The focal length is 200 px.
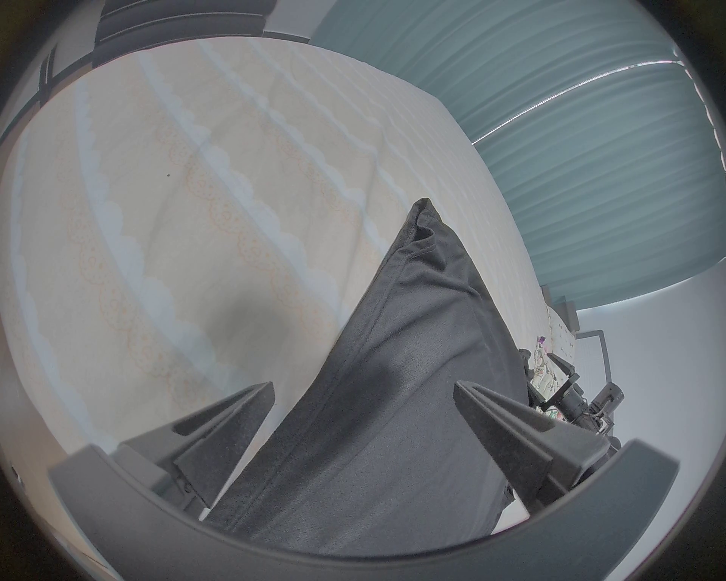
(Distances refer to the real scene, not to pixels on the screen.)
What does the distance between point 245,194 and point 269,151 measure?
49mm

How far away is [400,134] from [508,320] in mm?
435

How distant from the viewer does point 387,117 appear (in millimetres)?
273

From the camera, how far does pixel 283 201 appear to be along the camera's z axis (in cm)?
12.2

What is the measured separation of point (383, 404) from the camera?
12.9cm

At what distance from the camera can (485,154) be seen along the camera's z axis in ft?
3.44

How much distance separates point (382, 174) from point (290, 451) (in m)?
0.26

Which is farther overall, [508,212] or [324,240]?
[508,212]

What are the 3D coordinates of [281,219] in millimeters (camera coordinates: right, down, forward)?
(-53, -47, 119)

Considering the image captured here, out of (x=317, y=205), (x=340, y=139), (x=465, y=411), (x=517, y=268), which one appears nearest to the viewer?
(x=465, y=411)

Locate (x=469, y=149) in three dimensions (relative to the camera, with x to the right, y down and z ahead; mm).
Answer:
(488, -645, 704)

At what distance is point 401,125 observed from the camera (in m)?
0.30

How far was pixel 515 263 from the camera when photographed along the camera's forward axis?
23.00 inches

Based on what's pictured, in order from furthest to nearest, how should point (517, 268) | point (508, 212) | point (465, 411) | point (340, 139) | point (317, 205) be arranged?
1. point (508, 212)
2. point (517, 268)
3. point (340, 139)
4. point (317, 205)
5. point (465, 411)

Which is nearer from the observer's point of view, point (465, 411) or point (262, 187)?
point (465, 411)

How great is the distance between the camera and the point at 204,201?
90mm

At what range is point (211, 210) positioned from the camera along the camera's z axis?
0.302ft

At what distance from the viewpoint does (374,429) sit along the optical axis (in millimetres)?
120

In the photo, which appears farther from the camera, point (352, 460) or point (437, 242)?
point (437, 242)

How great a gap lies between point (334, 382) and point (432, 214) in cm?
21.8

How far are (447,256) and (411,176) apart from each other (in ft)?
0.42

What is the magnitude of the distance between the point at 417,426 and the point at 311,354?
0.11 metres

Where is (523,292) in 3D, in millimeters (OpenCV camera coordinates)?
(565, 7, 568)
